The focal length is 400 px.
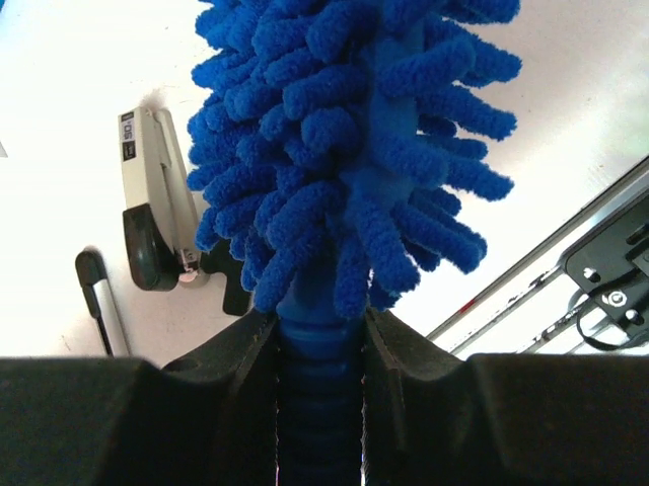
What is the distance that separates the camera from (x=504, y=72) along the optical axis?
0.311 ft

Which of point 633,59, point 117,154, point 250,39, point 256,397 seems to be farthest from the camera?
point 117,154

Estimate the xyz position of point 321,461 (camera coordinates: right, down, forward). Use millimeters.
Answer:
(-1, 58, 106)

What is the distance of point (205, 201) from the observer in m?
0.338

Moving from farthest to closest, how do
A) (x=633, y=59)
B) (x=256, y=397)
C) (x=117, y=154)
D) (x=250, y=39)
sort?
(x=117, y=154)
(x=633, y=59)
(x=250, y=39)
(x=256, y=397)

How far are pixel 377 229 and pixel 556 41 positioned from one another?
0.808ft

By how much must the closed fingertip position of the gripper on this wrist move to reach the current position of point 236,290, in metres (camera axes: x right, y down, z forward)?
(-0.070, 0.021, 0.177)

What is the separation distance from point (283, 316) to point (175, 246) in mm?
235

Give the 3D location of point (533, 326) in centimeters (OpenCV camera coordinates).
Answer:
(14.3, 5.8, 27.1)

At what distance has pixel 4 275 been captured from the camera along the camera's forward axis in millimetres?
421

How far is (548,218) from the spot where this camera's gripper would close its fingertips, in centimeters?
18.9

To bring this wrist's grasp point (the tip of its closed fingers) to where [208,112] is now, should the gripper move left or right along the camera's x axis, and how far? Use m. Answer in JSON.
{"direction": "left", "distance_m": 0.029}

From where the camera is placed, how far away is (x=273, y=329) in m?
0.102

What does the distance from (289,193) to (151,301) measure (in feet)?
1.036

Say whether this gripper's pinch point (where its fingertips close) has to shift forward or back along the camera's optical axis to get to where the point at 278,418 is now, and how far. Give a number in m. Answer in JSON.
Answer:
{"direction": "back", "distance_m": 0.042}

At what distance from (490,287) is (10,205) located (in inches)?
18.29

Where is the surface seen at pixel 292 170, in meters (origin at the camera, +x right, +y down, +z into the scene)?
(-0.008, -0.017, 0.095)

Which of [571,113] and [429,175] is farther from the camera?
[571,113]

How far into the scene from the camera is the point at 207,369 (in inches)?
2.87

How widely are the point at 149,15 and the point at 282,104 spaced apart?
325 millimetres

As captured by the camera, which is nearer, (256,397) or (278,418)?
(256,397)

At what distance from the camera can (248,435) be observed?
7.0 centimetres

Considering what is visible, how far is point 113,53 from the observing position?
35.1 centimetres

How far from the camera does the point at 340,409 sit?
0.348ft

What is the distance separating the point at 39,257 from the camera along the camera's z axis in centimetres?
40.3

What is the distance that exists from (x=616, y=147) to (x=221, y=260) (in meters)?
0.285

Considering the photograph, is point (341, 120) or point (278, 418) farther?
point (278, 418)
